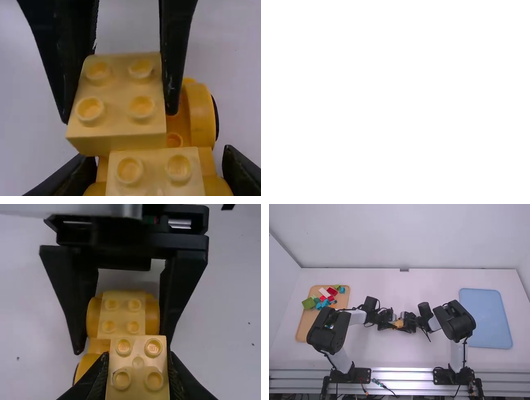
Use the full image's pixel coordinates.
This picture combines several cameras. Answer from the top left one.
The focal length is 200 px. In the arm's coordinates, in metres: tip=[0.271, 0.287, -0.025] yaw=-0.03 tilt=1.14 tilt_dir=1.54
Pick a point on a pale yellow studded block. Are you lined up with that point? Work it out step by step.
Pale yellow studded block: pixel (155, 179)
Where the gripper would land if lowered vertically: (160, 157)
Offset right in the image ≈ -0.001 m
Offset up in the image ≈ -0.017 m
Image right, in the arm's axes = (cos(yaw), sin(yaw)) = (cos(-0.03), sin(-0.03)) = (1.000, -0.030)
Image up, in the arm's axes = (-sin(yaw), cos(yaw)) = (0.030, 1.000)
Move = offset right × image right + offset up × image up = -0.001 × (1.000, -0.030) + (-0.017) × (0.030, 1.000) = (-0.002, -0.017) m
New position = tip + move = (0.271, 0.287) + (-0.002, -0.017) = (0.269, 0.270) m
Distance to move = √((-0.002)² + (-0.017)²) = 0.017 m
Lined up (within 0.02 m)? 0.017 < 0.02, so yes
